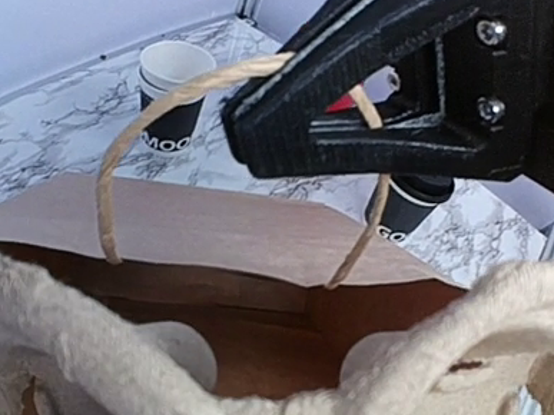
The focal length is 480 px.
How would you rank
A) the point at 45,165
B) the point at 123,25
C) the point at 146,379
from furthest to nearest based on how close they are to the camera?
the point at 123,25, the point at 45,165, the point at 146,379

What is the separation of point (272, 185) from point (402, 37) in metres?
0.52

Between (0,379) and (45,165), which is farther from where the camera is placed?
(45,165)

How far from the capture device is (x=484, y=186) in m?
0.75

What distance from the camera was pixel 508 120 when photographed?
4.52 inches

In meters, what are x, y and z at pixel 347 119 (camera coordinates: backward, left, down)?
(-0.120, -0.018, -0.022)

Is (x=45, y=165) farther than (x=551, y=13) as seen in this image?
Yes

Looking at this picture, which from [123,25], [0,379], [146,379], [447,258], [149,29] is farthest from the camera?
[149,29]

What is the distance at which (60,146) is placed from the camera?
57.1cm

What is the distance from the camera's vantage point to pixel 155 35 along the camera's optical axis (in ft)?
2.63

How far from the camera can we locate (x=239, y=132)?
0.10m

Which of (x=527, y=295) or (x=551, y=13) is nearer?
(x=527, y=295)

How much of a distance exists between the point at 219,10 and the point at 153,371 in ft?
3.17

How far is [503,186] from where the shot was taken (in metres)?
0.76

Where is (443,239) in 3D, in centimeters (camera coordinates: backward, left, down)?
(-63.5, -22.7, 4.2)

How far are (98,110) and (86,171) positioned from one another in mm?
118

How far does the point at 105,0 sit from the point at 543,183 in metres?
0.72

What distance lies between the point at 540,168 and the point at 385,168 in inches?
1.83

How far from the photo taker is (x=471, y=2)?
0.09 meters

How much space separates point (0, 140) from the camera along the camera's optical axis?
0.55m

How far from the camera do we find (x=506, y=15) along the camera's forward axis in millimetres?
97

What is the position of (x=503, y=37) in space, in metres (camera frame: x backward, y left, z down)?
(-0.101, -0.053, -0.041)

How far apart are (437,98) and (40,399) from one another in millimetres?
122
